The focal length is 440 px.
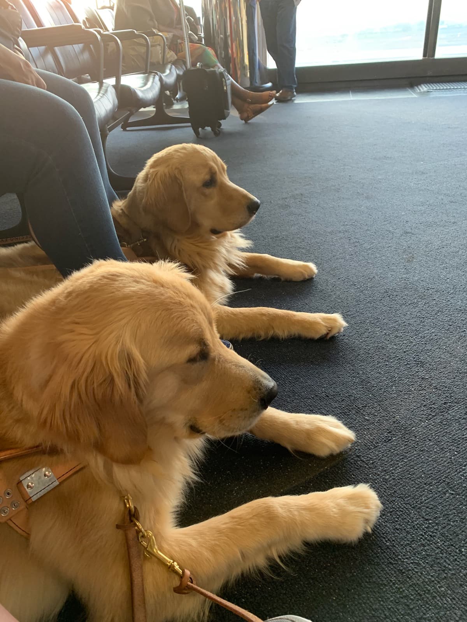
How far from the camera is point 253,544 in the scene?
3.82 ft

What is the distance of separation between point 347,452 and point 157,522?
2.26ft

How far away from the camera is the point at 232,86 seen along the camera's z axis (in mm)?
5691

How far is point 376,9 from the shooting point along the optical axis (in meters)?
7.91

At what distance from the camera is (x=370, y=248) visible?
272 centimetres

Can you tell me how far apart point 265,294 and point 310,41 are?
7.67 meters

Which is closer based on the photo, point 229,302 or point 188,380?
point 188,380

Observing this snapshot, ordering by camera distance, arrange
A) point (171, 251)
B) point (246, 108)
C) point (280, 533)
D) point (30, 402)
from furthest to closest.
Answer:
point (246, 108) > point (171, 251) > point (280, 533) > point (30, 402)

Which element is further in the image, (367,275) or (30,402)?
(367,275)

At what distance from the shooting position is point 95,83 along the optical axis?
4.00m

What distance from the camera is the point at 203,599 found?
1.13 meters

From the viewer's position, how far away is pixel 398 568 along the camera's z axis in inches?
46.4

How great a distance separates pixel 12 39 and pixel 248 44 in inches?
225

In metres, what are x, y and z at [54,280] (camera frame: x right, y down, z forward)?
(-0.76, -0.13, 1.88)

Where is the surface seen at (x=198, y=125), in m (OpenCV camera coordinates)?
(-0.43, -2.27, 5.39)

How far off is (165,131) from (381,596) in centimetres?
588

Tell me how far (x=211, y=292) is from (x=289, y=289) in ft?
1.53

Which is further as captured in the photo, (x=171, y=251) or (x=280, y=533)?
(x=171, y=251)

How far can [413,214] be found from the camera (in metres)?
3.06

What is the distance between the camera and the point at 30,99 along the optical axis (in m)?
1.65

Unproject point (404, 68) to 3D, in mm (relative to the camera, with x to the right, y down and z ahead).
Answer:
(2837, -4024, 7297)

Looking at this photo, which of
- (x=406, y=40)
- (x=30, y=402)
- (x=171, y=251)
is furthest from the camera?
(x=406, y=40)

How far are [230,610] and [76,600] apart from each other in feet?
1.64
